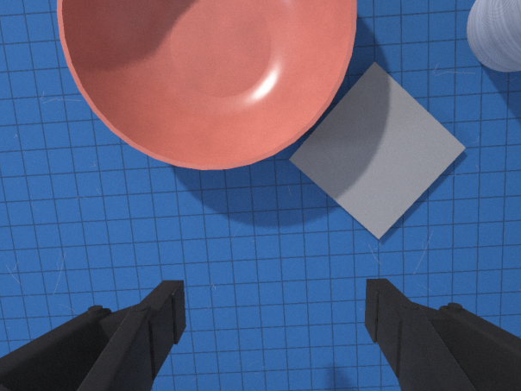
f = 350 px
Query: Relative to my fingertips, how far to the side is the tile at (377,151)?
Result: Looks like 3.0 in to the right.
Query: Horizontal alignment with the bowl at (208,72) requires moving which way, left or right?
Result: Left!
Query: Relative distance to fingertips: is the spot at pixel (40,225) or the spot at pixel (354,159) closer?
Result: The spot at pixel (354,159) is the closer one.
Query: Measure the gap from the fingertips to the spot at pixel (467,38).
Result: Roughly 9.2 in.
